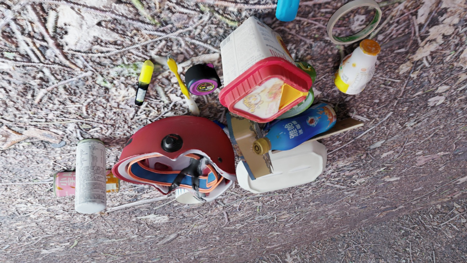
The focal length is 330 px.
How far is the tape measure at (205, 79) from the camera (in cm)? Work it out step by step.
Opposite edges: (185, 80), (220, 80)
Real span across the view: about 6.1 cm
Span in the image = 220 - 185 = 35 px
Distance = focal length * real span / span in the image = 330 * 6.1 / 35 = 57.5 cm
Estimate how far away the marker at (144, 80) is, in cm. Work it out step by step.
Opposite edges: (150, 60), (137, 105)
Real span across the view: about 8.1 cm
Span in the image = sqrt((150 - 137)^2 + (105 - 60)^2) = 47 px
Distance = focal length * real span / span in the image = 330 * 8.1 / 47 = 56.9 cm
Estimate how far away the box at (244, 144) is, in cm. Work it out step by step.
Opposite edges: (228, 112), (253, 179)
Real span across the view: about 16.1 cm
Span in the image = sqrt((253 - 228)^2 + (179 - 112)^2) = 72 px
Distance = focal length * real span / span in the image = 330 * 16.1 / 72 = 73.8 cm
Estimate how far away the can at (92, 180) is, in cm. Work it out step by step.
Opposite edges: (90, 138), (90, 213)
Real span across the view: about 15.5 cm
Span in the image = 213 - 138 = 75 px
Distance = focal length * real span / span in the image = 330 * 15.5 / 75 = 68.2 cm
